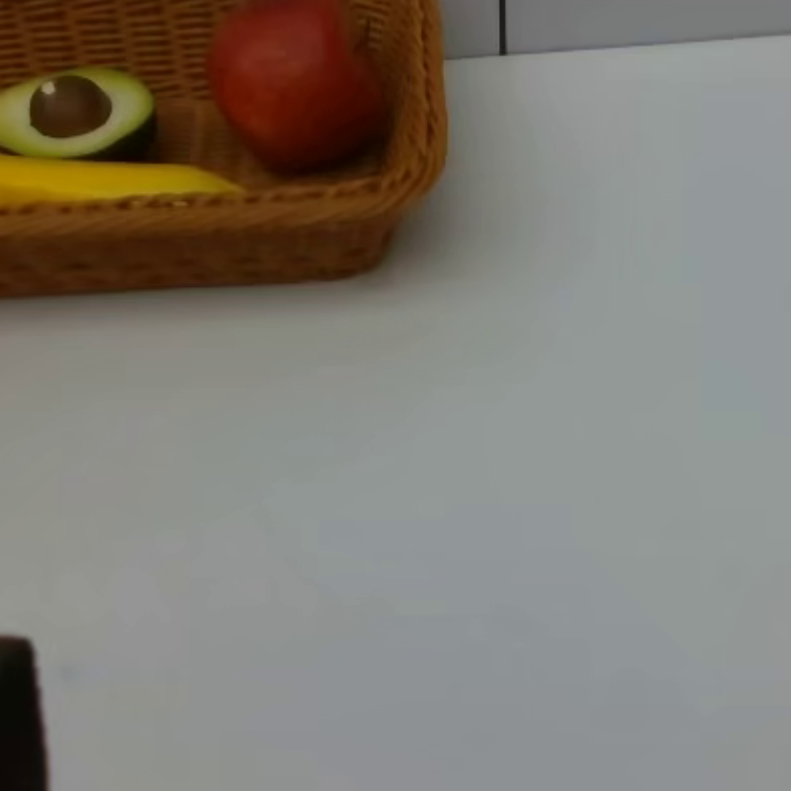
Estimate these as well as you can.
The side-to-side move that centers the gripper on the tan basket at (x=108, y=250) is 14.4 centimetres left.
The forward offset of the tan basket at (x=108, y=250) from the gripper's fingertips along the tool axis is 39.3 centimetres.
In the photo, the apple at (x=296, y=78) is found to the left of the gripper.
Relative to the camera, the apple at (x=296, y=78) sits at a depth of 53.2 centimetres.
